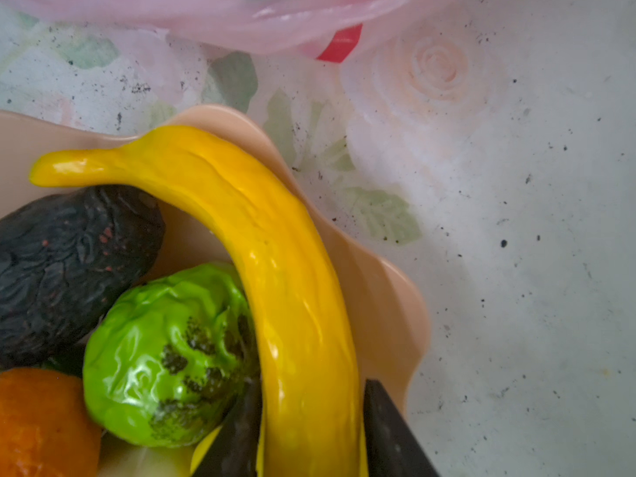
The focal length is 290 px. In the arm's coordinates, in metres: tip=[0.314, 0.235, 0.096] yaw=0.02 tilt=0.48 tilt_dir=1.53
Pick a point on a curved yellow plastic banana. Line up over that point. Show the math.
Curved yellow plastic banana: at (185, 166)
Spot straight below the gripper: (304, 321)
Offset right in the picture ≈ -0.037 m
Offset up in the picture ≈ 0.068 m
Picture right, in the arm's axes = (cos(yaw), sin(yaw)) = (cos(0.02), sin(0.02)) = (1.000, 0.020)
Picture up, in the arm's axes = (-sin(yaw), cos(yaw)) = (-0.020, 1.000)
Move = offset right × picture right + offset up × picture up = -0.037 × (1.000, 0.020) + 0.068 × (-0.020, 1.000) = (-0.038, 0.067) m
New position = tip + move = (0.314, 0.235) + (-0.038, 0.067) = (0.276, 0.302) m
Distance to move = √((-0.038)² + 0.067²) = 0.077 m
Lined up to begin with (within 0.02 m)? 0.077 ≥ 0.02, so no
